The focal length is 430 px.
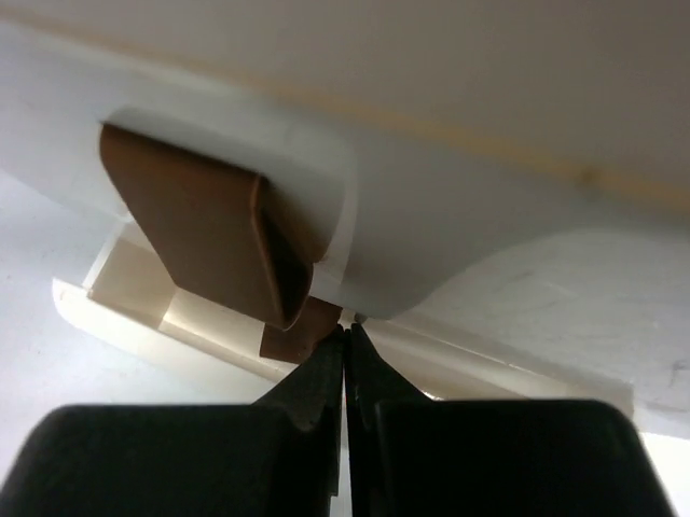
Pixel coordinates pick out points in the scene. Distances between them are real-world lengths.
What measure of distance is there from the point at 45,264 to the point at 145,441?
30.3cm

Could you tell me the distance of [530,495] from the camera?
30mm

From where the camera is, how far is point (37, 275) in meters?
0.272

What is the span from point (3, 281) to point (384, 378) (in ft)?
0.970

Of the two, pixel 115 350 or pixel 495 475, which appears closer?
pixel 495 475

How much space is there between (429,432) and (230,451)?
15 mm

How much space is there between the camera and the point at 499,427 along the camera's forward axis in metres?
0.033

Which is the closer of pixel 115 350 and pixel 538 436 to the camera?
pixel 538 436

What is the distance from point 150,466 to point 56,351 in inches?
11.07

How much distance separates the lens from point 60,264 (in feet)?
0.895

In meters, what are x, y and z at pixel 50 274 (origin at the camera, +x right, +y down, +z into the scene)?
(-0.194, 0.008, 0.271)

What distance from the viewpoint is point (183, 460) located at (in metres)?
0.031

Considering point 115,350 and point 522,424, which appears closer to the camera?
point 522,424

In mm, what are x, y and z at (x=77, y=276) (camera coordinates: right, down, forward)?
(-175, 9, 269)

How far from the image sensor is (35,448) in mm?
32

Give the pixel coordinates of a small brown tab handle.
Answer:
(293, 343)

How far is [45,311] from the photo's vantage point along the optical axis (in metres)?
0.264

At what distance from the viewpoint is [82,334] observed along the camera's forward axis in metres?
0.257
